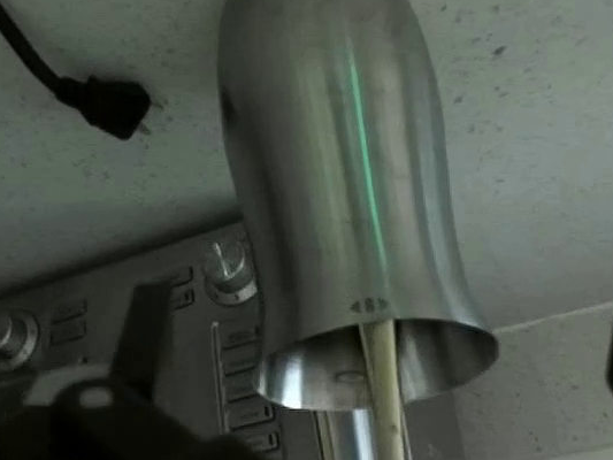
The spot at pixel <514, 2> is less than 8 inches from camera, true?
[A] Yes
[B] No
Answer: B
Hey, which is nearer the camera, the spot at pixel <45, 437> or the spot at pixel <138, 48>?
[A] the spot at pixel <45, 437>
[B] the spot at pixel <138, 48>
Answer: A
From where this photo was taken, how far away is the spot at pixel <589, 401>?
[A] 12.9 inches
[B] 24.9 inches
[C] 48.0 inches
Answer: B
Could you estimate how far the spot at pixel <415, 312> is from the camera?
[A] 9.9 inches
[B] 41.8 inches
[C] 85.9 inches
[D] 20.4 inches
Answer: A
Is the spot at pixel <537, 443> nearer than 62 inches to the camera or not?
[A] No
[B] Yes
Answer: B
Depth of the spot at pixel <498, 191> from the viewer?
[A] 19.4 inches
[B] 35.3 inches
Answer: A
